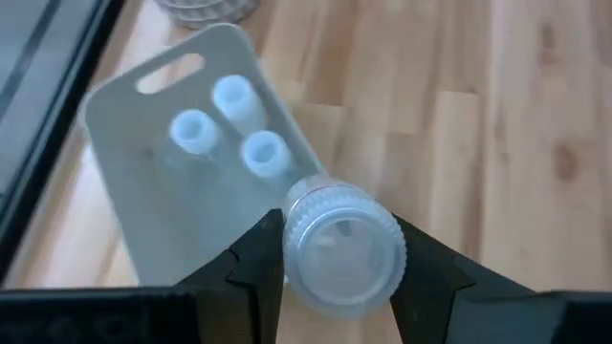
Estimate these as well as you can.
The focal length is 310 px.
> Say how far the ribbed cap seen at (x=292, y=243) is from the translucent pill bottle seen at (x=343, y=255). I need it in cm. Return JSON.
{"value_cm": 1.5}
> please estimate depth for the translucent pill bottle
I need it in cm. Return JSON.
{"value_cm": 8.6}
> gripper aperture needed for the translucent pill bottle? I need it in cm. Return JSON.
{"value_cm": 3.3}
